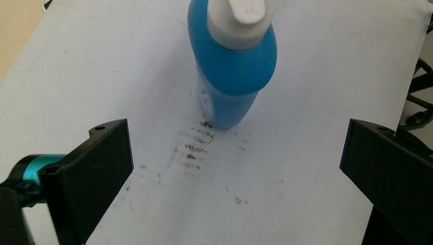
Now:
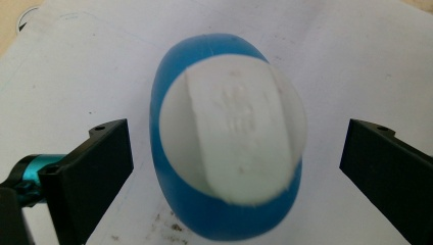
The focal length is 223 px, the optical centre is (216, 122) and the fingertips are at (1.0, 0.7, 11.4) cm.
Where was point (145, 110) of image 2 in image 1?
[159, 68]
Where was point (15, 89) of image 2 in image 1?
[50, 55]
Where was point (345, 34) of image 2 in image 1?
[319, 1]
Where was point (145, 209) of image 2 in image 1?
[165, 144]
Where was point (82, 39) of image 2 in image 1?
[101, 12]
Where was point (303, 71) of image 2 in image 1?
[285, 33]
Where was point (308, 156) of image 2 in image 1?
[290, 99]
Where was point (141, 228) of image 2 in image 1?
[163, 158]
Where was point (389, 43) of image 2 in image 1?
[354, 8]
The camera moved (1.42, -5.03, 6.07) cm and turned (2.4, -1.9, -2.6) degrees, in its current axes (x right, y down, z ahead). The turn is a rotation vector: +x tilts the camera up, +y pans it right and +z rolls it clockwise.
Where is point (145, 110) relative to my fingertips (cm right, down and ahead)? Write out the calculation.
In image 1: (159, 68)
Lens distortion: small
With the camera's turn undone = (159, 68) rotated by (-2.4, 1.9, 2.6) degrees = (170, 76)
Disparity in y = 76 - 110 = -34 px
Pixels from centre = 76 - 122 = -46 px
Depth = (focal length * move down - pixels from centre * move ahead) / disparity = (223 * (-5.03) - (-46) * 6.07) / (-34) = (-1121.69 - (-279.22)) / (-34) = -842.47 / (-34) = 24.8 cm
Right of the camera = (x - centre x) * depth / focal length = (145 - 216) * 24.8 / 223 = -7.9 cm
Down from the camera = (y - centre y) * depth / focal length = (110 - 122) * 24.8 / 223 = -1.3 cm
From the fingertips = (right, down, depth) - fingertips = (-7.9, -1.3, 24.8) - (1.0, 0.7, 11.4) = (-8.9, -2.0, 13.4) cm
Between the fingers? no
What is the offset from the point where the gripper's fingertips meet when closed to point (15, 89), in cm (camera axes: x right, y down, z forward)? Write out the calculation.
In image 1: (50, 55)
Lens distortion: small
With the camera's turn undone = (50, 55) rotated by (-2.4, 1.9, 2.6) degrees = (66, 59)
Disparity in x = 66 - 15 = 51 px
Pixels from centre = 66 - 216 = -150 px
Depth = (focal length * move right - pixels from centre * move ahead) / disparity = (223 * 1.42 - (-150) * 6.07) / 51 = (316.66 - (-910.5)) / 51 = 1227.16 / 51 = 24.1 cm
Right of the camera ~ -22.0 cm
Down from the camera ~ -3.6 cm
From the fingertips = (right, down, depth) - fingertips = (-22.0, -3.6, 24.1) - (1.0, 0.7, 11.4) = (-23.0, -4.3, 12.7) cm
Between the fingers? no
